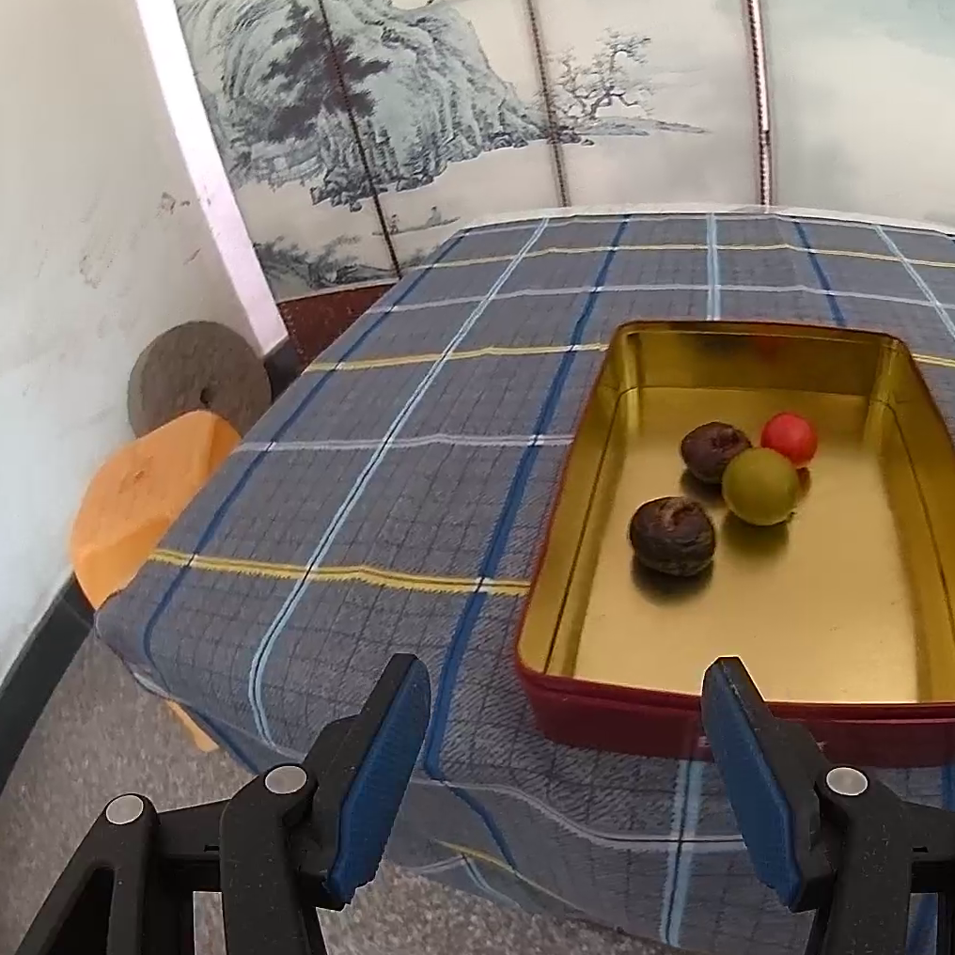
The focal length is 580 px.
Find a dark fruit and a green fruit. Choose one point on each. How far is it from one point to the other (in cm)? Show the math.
Dark fruit: at (672, 534), depth: about 24.1 cm
Green fruit: at (760, 487), depth: about 25.0 cm
Difference across the image: about 4.8 cm
Depth difference = 25.0 - 24.1 = 0.9 cm
Total distance = sqrt(difference across the image^2 + depth difference^2) = sqrt(4.8^2 + 0.9^2) = 4.9 cm
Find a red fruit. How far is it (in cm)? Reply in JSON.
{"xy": [787, 432], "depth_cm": 27.6}
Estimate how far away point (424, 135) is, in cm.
112.5
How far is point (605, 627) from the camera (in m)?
0.244
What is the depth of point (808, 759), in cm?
8.0
